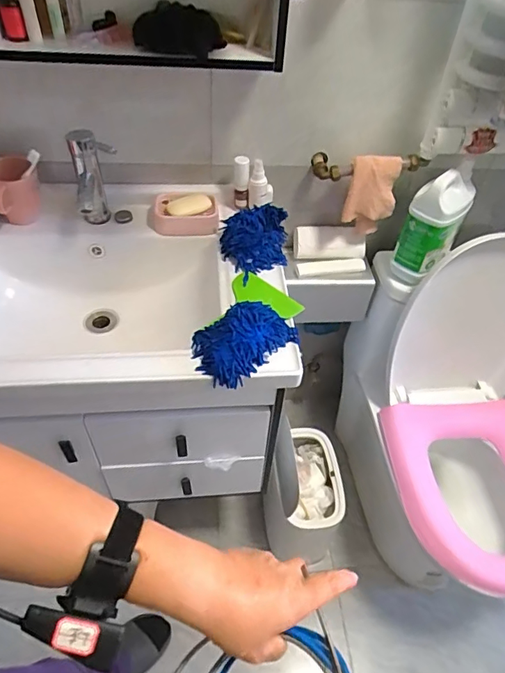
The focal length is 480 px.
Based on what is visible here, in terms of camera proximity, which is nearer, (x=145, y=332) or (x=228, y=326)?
(x=228, y=326)

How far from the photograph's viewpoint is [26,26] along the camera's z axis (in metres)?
0.84

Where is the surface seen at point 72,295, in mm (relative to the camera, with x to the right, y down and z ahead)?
(-362, -82, 977)

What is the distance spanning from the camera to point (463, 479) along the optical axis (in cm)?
117.0

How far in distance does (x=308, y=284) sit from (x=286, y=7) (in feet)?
1.72

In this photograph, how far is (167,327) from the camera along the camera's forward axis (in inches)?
42.30

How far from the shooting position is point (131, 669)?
1078 mm

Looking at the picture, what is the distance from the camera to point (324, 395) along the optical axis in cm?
153.1

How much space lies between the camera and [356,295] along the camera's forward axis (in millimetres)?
1086

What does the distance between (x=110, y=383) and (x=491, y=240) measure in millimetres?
714

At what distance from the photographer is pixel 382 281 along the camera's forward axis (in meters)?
1.09

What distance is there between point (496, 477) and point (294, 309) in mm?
692

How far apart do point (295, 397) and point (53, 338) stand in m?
0.83

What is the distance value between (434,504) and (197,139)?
0.90 meters

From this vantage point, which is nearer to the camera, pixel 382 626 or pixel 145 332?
pixel 145 332

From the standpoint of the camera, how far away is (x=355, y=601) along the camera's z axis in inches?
48.80

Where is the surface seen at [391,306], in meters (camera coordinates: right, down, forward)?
(0.315, -0.069, 1.078)

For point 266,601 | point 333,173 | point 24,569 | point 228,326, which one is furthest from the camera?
point 333,173

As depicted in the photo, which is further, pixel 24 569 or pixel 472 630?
pixel 472 630

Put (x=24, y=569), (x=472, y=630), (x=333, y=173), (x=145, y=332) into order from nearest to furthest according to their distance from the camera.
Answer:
1. (x=24, y=569)
2. (x=333, y=173)
3. (x=145, y=332)
4. (x=472, y=630)

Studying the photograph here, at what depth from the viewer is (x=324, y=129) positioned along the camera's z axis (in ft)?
3.12

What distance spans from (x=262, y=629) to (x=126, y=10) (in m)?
0.81

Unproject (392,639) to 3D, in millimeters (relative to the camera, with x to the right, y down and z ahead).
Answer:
(343, 742, 1180)
